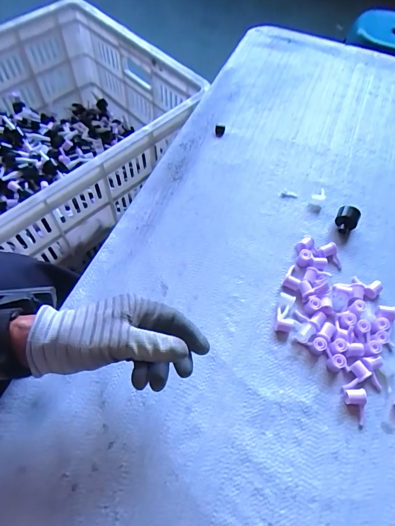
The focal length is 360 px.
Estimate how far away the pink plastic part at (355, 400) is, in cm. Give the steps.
Opposite edges: (358, 389), (361, 427)
Real span: about 4.2 cm
Span in the image = sqrt((361 - 358)^2 + (427 - 389)^2) = 38 px
Distance = focal length * real span / span in the image = 360 * 4.2 / 38 = 39.8 cm
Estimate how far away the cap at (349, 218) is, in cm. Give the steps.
Opposite edges: (347, 205), (347, 234)
Real span: about 4.1 cm
Span in the image = 234 - 205 = 29 px
Distance = focal length * real span / span in the image = 360 * 4.1 / 29 = 50.9 cm
